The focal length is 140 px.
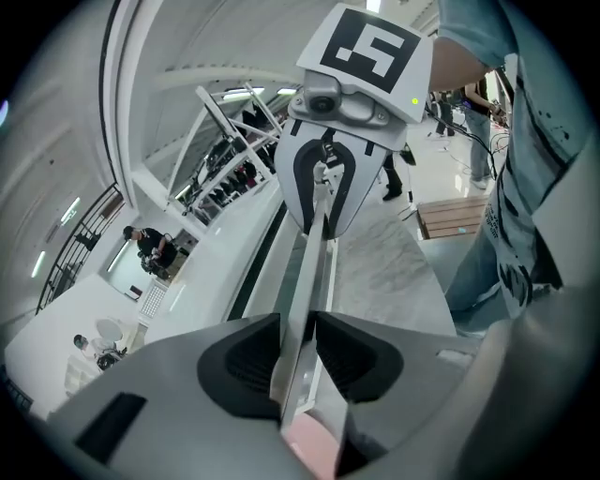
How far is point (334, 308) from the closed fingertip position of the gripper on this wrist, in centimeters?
25.3

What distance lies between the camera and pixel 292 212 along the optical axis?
14.3 centimetres

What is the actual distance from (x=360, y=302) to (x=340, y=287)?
6.6 cm

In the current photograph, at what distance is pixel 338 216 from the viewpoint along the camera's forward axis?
130 millimetres

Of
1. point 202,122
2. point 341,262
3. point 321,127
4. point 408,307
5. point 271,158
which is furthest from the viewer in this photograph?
point 271,158

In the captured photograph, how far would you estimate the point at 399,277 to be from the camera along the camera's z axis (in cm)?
26.9

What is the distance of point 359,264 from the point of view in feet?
1.171

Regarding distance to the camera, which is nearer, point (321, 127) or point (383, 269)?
point (321, 127)

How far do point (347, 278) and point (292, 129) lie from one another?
0.342 m

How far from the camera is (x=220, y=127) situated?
73.9 cm

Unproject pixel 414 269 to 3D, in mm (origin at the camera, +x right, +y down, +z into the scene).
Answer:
(254, 63, 258)

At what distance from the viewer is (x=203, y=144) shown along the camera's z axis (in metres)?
1.253

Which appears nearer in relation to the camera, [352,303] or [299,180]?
[299,180]

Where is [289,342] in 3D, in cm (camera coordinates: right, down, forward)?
(-0.8, 8.0, 9.8)

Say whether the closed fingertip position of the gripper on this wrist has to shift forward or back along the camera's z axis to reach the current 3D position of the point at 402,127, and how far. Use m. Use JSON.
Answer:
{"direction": "back", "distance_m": 0.031}

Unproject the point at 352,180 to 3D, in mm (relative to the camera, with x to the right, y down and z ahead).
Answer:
(45, -52, 112)

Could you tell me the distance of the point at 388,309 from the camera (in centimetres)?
24.7

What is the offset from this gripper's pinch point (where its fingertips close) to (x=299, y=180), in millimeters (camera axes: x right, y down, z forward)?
(-8, -110, 16)

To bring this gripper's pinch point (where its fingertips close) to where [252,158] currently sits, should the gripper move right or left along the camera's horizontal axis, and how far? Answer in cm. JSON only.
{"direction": "left", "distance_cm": 34.7}

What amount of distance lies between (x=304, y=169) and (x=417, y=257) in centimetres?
32.1

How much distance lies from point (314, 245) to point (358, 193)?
0.199 ft

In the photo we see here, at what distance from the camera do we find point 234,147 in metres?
0.820

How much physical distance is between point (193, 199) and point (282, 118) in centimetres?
500.4

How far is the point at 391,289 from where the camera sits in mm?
267

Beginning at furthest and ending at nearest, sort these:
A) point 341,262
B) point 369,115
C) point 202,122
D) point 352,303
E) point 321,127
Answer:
point 202,122, point 341,262, point 352,303, point 321,127, point 369,115

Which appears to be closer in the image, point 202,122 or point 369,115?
point 369,115

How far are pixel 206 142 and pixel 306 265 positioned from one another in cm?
195.4
